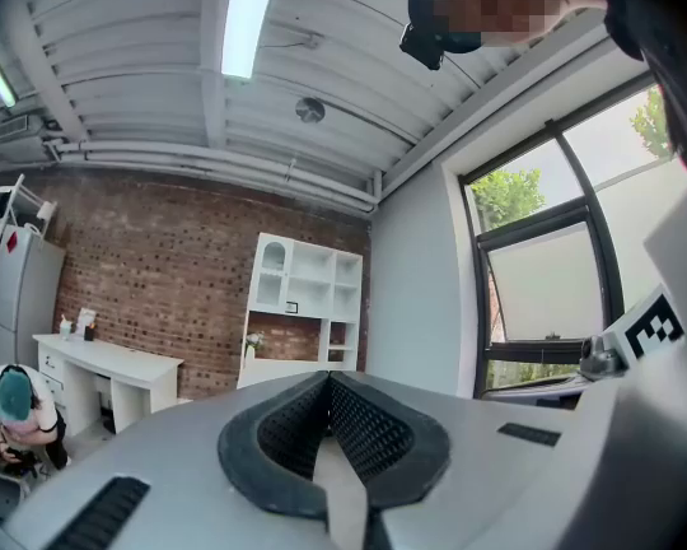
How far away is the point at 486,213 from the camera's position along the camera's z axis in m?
1.46

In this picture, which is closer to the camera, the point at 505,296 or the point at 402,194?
the point at 505,296

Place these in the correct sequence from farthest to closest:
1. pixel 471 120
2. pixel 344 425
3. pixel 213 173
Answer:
pixel 213 173 > pixel 471 120 > pixel 344 425

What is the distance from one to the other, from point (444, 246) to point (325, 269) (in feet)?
3.55

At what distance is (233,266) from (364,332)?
151.5cm

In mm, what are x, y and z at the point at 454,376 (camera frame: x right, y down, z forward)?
(754, 672, 1117)

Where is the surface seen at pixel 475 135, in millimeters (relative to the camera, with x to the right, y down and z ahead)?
(1051, -1082, 1163)

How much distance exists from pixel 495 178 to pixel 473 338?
1.36 meters

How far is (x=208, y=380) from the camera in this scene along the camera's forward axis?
1.28m

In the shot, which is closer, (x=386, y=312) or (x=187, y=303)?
(x=187, y=303)

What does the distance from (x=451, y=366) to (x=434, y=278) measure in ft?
2.15

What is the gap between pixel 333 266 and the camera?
1720 millimetres

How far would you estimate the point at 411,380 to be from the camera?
1428mm

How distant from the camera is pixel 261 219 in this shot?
178.3 centimetres

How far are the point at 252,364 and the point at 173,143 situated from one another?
2405 mm

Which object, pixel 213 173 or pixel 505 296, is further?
pixel 213 173

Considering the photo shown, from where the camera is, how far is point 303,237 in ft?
6.43

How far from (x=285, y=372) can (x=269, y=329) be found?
41.7 centimetres

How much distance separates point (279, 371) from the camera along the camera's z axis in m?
1.45

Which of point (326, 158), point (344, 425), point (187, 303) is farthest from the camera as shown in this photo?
point (326, 158)

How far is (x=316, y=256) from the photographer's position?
1886 millimetres

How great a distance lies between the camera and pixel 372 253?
2.31m

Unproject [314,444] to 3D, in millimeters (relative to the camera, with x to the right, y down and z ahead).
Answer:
(-13, 91, 82)
